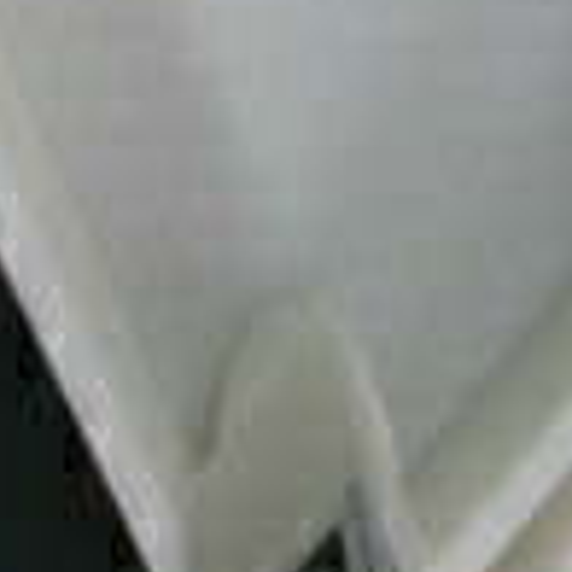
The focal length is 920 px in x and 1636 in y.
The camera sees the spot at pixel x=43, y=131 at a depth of 0.175 meters.
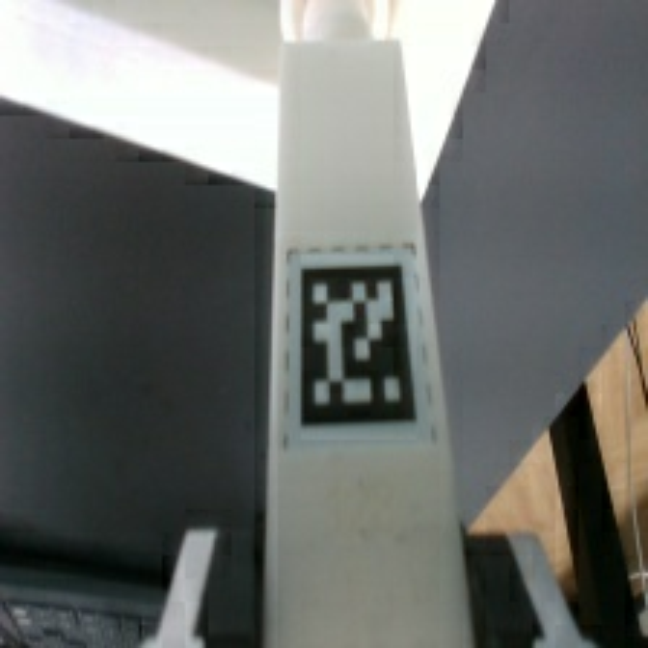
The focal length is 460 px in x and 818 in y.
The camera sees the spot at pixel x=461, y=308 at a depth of 0.259 meters.
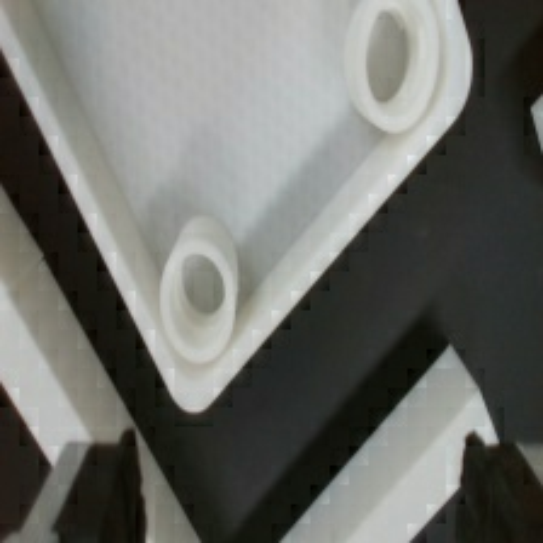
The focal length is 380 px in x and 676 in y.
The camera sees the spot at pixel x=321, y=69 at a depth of 0.180 meters.
